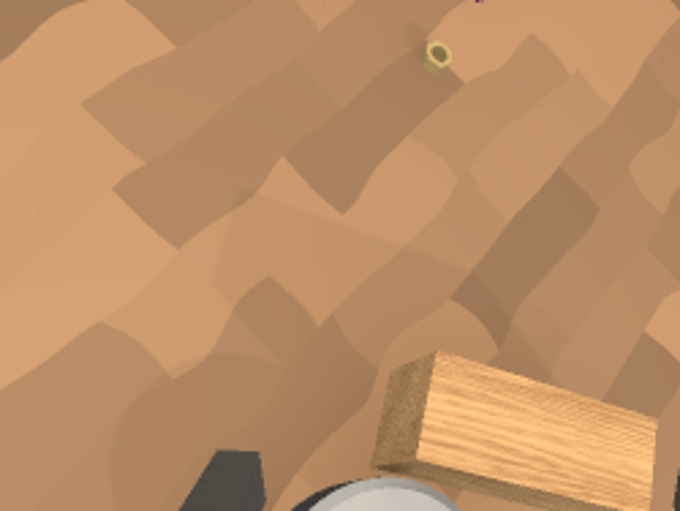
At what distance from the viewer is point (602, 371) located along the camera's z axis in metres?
0.365

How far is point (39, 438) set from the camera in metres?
0.283

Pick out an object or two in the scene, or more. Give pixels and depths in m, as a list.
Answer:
- nut (431, 61): 0.378 m
- block (515, 438): 0.288 m

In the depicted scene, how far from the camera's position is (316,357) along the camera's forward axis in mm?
322

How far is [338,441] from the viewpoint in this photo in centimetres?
31.4

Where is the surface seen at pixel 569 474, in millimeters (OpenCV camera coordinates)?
(89, 85, 291)

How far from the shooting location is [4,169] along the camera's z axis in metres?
0.307

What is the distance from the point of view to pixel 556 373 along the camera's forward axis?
0.356m

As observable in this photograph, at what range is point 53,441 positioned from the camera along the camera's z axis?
0.284m

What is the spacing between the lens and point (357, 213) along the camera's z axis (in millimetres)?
348
